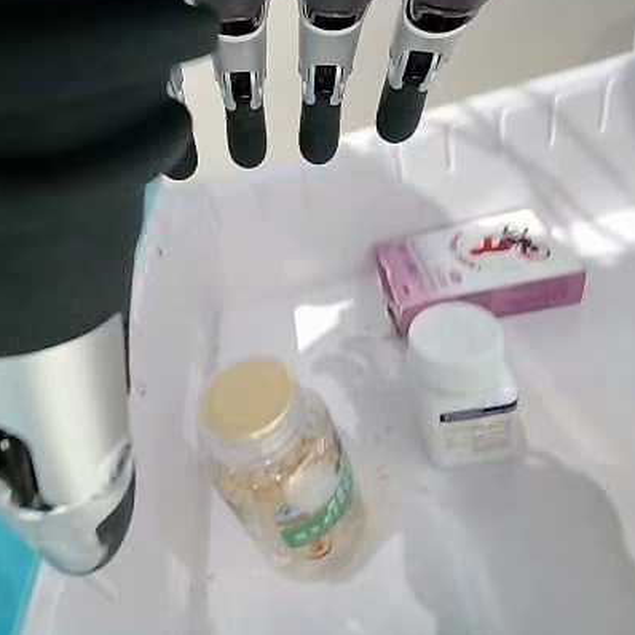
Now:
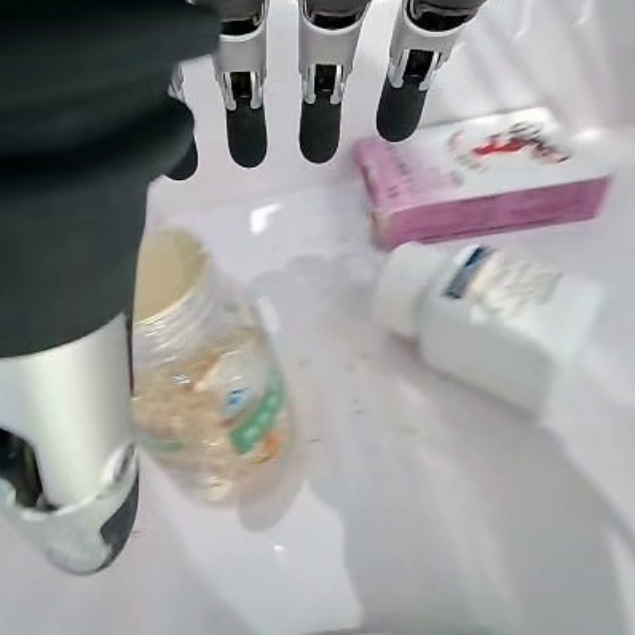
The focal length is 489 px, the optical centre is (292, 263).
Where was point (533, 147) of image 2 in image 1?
[520, 246]
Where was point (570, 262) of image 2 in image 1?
[556, 343]
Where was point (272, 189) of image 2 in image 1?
[307, 281]
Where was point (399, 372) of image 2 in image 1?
[416, 443]
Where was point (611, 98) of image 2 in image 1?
[586, 199]
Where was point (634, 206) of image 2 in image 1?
[611, 292]
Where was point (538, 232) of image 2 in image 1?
[530, 317]
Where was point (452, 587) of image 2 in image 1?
[458, 614]
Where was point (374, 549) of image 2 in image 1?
[398, 585]
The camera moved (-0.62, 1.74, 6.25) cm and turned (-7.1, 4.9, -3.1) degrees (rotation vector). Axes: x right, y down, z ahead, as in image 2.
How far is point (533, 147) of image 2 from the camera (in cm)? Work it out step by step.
Same point in image 1: (520, 246)
Lens distortion: small
With the camera's turn undone = (520, 246) rotated by (7.1, -4.9, 3.1) degrees = (475, 197)
Parallax in x = 475 - 533 = -58 px
Pixels from centre = 475 - 292 = 183 px
Depth = (focal length * move right - pixels from centre * move ahead) / parallax = (489 * (-0.62) - 183 * 6.25) / (-58) = (-303.18 - 1143.75) / (-58) = -1446.93 / (-58) = 24.9 cm
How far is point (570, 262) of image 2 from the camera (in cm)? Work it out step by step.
Same point in image 1: (556, 343)
Lens distortion: small
With the camera's turn undone = (556, 343) rotated by (7.1, -4.9, 3.1) degrees = (498, 292)
Parallax in x = 498 - 570 = -72 px
Pixels from centre = 498 - 292 = 206 px
Depth = (focal length * move right - pixels from centre * move ahead) / parallax = (489 * (-0.62) - 206 * 6.25) / (-72) = (-303.18 - 1287.5) / (-72) = -1590.68 / (-72) = 22.1 cm
